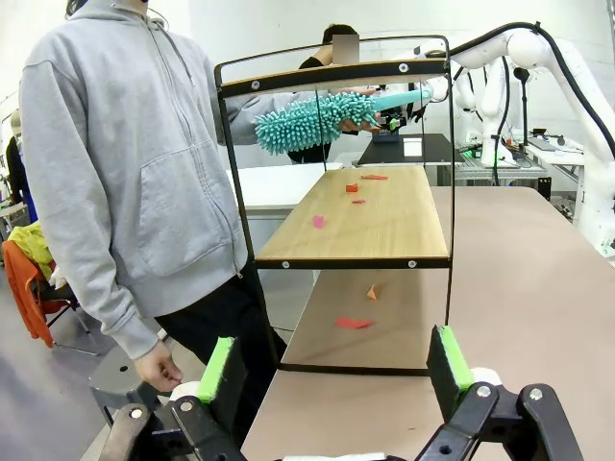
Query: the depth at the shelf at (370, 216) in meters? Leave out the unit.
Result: 0.431
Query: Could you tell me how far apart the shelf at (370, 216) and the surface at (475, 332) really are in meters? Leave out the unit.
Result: 0.218
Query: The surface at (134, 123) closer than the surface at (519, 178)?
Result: Yes.
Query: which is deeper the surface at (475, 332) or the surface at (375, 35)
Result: surface at (375, 35)
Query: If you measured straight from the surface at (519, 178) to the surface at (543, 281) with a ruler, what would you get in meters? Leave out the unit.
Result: 1.513
